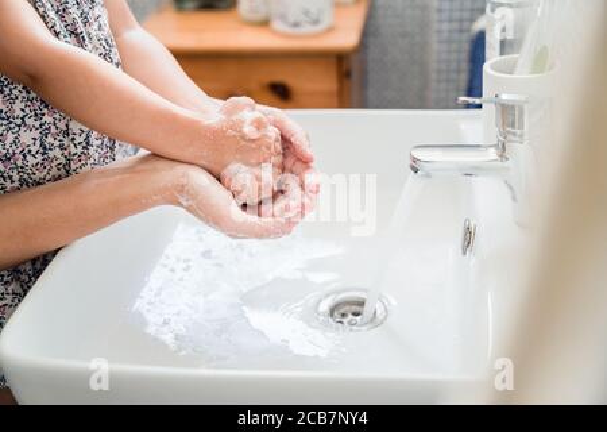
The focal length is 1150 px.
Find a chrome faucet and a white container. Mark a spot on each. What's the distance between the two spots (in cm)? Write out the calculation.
Chrome faucet: at (484, 154), depth ≈ 108.6 cm
White container: at (521, 87), depth ≈ 107.2 cm
Offset in the image plane ≈ 7.0 cm
Depth offset = 108.6 − 107.2 = 1.4 cm
Distance = √(offset in the image plane² + depth offset²) = √(7.0² + 1.4²) = 7.1 cm
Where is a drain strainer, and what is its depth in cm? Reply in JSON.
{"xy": [350, 311], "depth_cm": 120.9}
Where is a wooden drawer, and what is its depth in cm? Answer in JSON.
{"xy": [270, 78], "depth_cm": 190.4}
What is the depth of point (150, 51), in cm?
127.4
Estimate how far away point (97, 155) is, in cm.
116.5
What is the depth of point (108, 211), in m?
1.09
